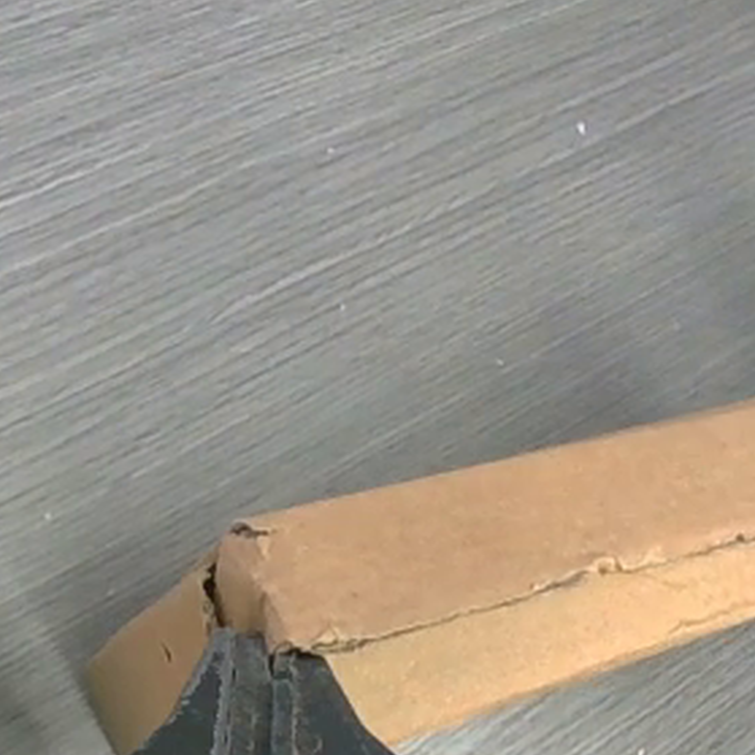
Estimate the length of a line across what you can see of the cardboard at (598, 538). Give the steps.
Actual span: about 3.8 cm
Endpoints: (576, 444), (627, 660)
Span in the image = sqrt((627 - 576)^2 + (660 - 444)^2) = 222 px
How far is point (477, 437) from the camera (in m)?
0.32
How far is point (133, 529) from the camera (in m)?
0.28
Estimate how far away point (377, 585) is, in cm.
15.3
